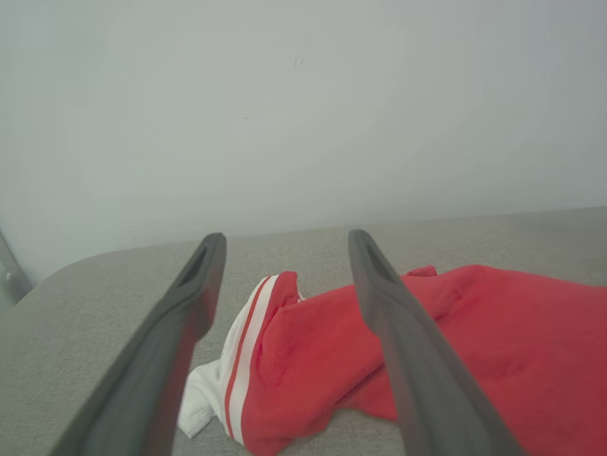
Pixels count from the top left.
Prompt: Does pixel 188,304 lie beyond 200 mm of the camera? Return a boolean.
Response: false

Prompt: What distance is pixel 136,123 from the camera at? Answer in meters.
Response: roughly 0.558 m

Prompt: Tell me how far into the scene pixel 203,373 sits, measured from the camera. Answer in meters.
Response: roughly 0.240 m

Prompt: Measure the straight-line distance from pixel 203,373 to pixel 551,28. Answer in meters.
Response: roughly 0.786 m

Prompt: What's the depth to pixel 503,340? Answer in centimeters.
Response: roughly 23.1 cm

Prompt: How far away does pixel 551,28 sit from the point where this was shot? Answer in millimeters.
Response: roughly 544 mm

